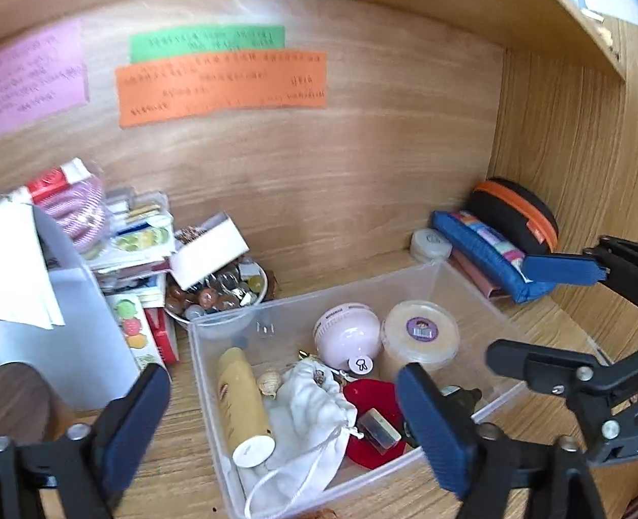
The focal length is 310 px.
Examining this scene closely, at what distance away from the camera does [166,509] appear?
155 mm

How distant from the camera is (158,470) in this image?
18.2 cm

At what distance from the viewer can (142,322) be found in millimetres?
212

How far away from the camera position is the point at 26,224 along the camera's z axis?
0.307 ft

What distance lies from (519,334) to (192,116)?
356 mm

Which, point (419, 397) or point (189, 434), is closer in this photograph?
point (419, 397)

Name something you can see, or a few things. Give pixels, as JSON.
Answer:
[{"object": "clear bin", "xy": [460, 283]}]

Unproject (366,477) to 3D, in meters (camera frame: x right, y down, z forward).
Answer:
(0.029, 0.115, 0.137)

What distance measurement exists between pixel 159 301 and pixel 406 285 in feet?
0.759

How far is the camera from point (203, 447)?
0.678 ft

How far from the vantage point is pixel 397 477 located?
197mm

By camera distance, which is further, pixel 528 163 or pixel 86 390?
pixel 528 163

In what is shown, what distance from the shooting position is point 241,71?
254 mm

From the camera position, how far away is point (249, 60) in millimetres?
251

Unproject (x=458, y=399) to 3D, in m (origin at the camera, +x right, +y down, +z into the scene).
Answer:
(0.111, 0.105, 0.209)

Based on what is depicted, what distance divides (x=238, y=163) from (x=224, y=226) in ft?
0.274

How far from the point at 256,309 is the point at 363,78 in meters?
0.273

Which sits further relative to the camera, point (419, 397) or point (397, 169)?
point (397, 169)
